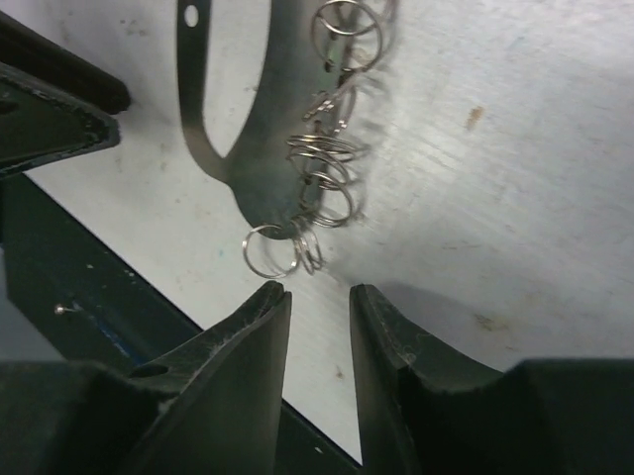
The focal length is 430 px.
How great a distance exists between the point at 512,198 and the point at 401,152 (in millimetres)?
37

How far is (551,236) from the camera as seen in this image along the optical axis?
0.397 ft

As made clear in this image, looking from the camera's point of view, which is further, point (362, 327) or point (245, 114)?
point (245, 114)

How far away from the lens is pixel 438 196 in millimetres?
137

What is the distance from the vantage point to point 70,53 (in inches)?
7.44

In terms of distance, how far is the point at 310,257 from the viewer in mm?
174

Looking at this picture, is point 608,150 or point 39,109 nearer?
point 608,150

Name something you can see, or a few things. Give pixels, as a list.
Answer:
- keyring (323,145)

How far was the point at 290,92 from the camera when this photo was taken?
0.512 feet

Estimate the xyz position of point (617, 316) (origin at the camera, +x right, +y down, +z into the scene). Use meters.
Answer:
(0.084, 0.022, 0.117)

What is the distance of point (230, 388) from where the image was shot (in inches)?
2.54

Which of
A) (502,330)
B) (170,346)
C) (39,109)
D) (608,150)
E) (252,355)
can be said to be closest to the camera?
(252,355)

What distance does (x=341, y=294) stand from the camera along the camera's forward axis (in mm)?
170

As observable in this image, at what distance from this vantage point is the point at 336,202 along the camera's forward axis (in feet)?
0.52

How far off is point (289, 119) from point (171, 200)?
0.09 meters

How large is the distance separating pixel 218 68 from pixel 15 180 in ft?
0.72

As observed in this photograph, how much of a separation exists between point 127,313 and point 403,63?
0.738 ft

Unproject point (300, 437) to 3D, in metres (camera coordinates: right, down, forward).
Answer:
(-0.008, 0.099, 0.211)
